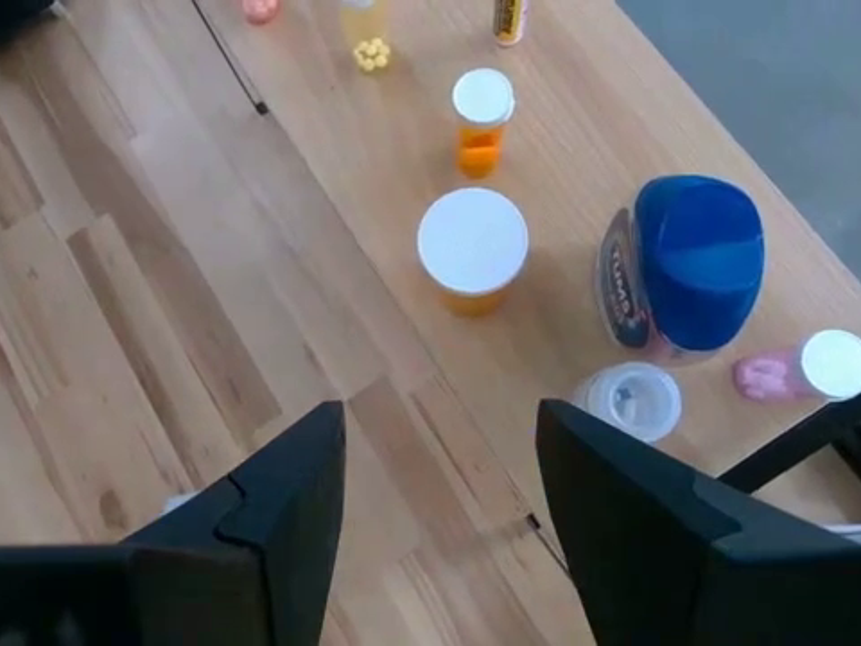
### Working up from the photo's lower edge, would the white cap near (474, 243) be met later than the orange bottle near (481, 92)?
No.

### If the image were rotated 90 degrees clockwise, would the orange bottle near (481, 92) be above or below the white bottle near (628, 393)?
Above.

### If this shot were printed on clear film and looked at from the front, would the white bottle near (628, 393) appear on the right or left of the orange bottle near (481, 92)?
Right.

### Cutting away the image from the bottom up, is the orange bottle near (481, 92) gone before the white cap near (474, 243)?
No.

